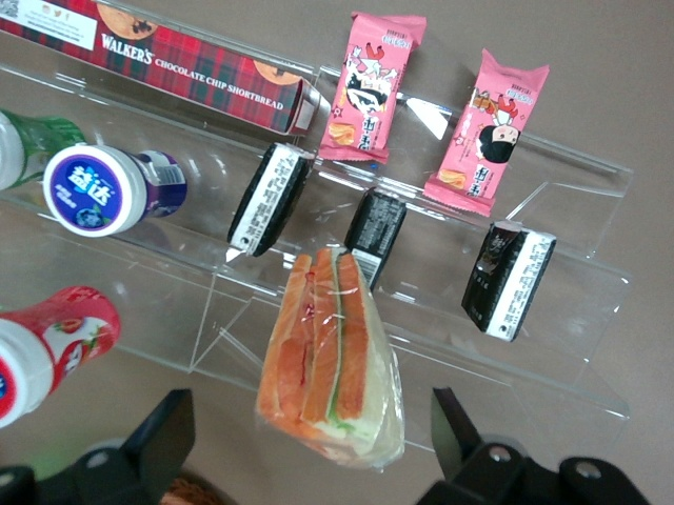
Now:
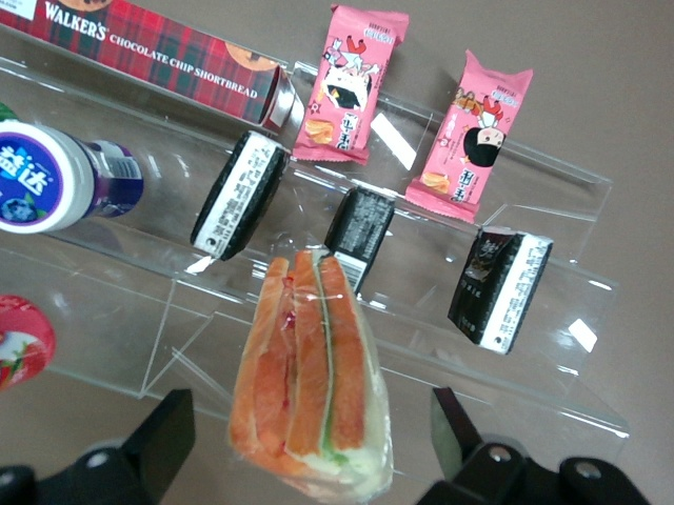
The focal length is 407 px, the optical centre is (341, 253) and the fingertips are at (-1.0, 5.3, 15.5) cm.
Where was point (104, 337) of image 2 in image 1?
[159, 320]
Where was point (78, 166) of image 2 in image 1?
[134, 180]
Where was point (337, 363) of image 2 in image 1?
[345, 349]
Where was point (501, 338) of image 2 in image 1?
[506, 326]
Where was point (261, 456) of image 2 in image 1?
[283, 422]
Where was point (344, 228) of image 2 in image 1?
[361, 228]
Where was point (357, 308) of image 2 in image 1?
[367, 301]
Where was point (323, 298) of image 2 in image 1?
[338, 292]
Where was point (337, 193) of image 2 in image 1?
[358, 191]
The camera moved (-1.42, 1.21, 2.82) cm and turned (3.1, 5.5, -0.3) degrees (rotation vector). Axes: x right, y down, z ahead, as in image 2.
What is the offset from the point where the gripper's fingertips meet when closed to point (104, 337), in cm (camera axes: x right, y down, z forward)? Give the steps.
Same point in image 1: (159, 320)
Lens distortion: small
With the camera's turn undone = (159, 320) rotated by (-3.1, -5.5, 0.3) degrees = (107, 346)
Disparity in y = 346 - 337 = 9 px, too small to triangulate
Estimated depth ≈ 24.0 cm
Right of the camera = (x - centre x) × depth / focal length = (104 - 341) × 24.0 / 407 = -14.0 cm
Down from the camera = (y - centre y) × depth / focal length = (337 - 253) × 24.0 / 407 = 5.0 cm
From the fingertips = (right, down, depth) - fingertips = (-14.0, 5.0, 24.0) - (-1.0, 5.3, 15.5) = (-13.0, -0.3, 8.5) cm
Between the fingers? no
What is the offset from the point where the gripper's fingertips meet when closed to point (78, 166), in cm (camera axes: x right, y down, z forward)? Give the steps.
Same point in image 1: (134, 180)
Lens distortion: small
With the camera's turn undone = (134, 180) rotated by (-3.1, -5.5, 0.3) degrees = (85, 198)
Disparity in y = 198 - 166 = 32 px
Pixels from centre = 198 - 253 = -55 px
Depth = (focal length × move down - pixels from centre × move ahead) / disparity = (407 × 1.21 - (-55) × 2.82) / 32 = (492.47 - (-155.1)) / 32 = 647.57 / 32 = 20.2 cm
Right of the camera ≈ -13.2 cm
Down from the camera ≈ -4.4 cm
From the fingertips = (right, down, depth) - fingertips = (-13.2, -4.4, 20.2) - (-1.0, 5.3, 15.5) = (-12.2, -9.7, 4.7) cm
Between the fingers? no
